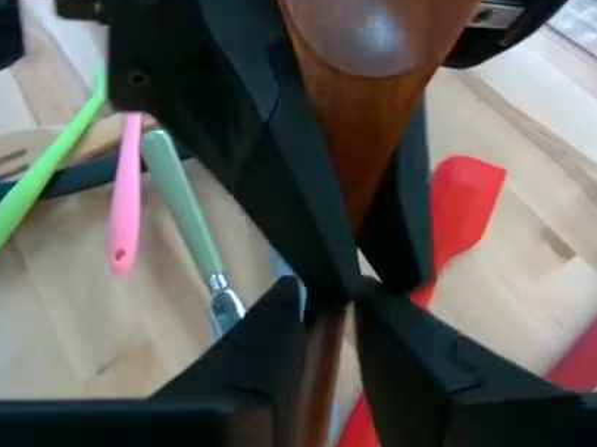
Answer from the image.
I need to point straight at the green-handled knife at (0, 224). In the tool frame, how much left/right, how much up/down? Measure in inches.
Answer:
left 6.6, then down 1.4
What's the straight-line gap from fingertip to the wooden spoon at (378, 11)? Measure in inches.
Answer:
2.4
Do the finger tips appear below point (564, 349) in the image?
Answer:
no
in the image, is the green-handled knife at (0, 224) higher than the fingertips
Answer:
yes
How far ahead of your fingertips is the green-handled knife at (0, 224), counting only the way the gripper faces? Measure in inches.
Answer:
5.6
